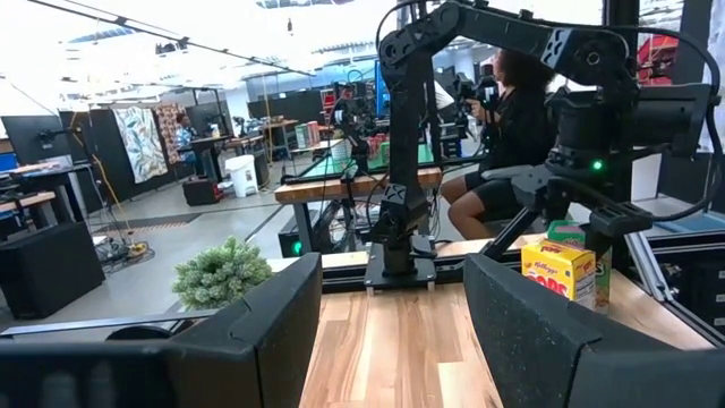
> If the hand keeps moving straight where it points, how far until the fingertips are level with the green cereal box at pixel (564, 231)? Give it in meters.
0.331 meters
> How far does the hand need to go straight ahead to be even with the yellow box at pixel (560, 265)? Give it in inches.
11.2 inches
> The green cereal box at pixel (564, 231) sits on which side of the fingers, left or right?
right
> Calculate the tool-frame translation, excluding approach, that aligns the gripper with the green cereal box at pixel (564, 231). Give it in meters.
right 0.243 meters; down 0.132 meters
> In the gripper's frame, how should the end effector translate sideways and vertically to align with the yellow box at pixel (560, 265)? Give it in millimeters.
right 219 millimeters; down 156 millimeters
